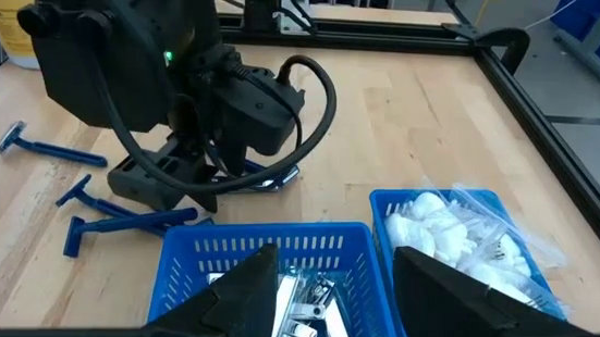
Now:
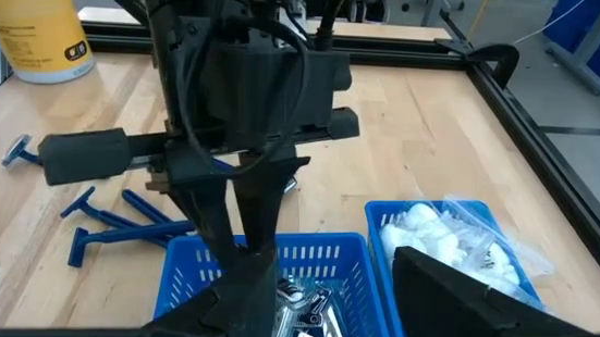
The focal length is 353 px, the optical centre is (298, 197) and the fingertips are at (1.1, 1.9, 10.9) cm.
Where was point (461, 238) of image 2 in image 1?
[470, 228]
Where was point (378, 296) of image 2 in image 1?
[383, 288]
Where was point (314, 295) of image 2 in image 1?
[316, 286]
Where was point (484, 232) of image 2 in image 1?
[494, 222]
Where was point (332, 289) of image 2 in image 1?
[335, 281]
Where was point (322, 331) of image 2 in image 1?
[325, 323]
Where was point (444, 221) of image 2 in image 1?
[453, 210]
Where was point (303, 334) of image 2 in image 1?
[305, 326]
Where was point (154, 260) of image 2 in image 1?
[151, 249]
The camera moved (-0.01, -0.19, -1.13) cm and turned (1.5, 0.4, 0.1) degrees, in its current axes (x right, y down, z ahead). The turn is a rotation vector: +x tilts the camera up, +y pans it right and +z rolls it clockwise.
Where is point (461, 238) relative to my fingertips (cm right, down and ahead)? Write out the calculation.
In image 1: (470, 228)
Lens distortion: small
Corrected for the turn = (470, 228) rotated by (-1.5, -0.4, -0.1) degrees = (467, 237)
Shift in x = 467 - 461 = 6 px, too small to triangulate
Depth by eye ≈ 26.9 cm
Right of the camera = (x - centre x) * depth / focal length = (461 - 298) * 26.9 / 353 = 12.4 cm
Down from the camera = (y - centre y) * depth / focal length = (238 - 197) * 26.9 / 353 = 3.1 cm
Offset = (right, down, depth) - fingertips = (12.4, 3.1, 26.9) - (1.1, 1.9, 10.9) = (11.3, 1.2, 16.0) cm
Between the fingers? no
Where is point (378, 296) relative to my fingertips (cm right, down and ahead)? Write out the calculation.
In image 1: (383, 288)
Lens distortion: small
Corrected for the turn = (383, 288) rotated by (-1.5, -0.4, -0.1) degrees = (381, 298)
Shift in x = 381 - 378 = 3 px, too small to triangulate
Depth by eye ≈ 24.5 cm
Right of the camera = (x - centre x) * depth / focal length = (378 - 298) * 24.5 / 353 = 5.6 cm
Down from the camera = (y - centre y) * depth / focal length = (296 - 197) * 24.5 / 353 = 6.9 cm
Offset = (right, down, depth) - fingertips = (5.6, 6.9, 24.5) - (1.1, 1.9, 10.9) = (4.5, 5.0, 13.6) cm
Between the fingers? no
